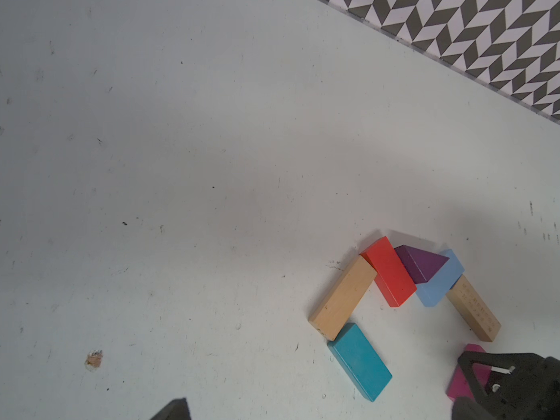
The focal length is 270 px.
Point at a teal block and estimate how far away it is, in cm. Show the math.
Position in the image: (360, 362)
Edges: (339, 332), (382, 391)
Size in pixels = √((382 - 339)² + (391 - 332)²) = 73 px
Real size ≈ 6.1 cm
Depth = focal length × real size / size in pixels = 270 × 6.1 / 73 = 22.6 cm
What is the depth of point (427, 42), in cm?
37.0
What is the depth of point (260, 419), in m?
0.211
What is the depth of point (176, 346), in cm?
20.1
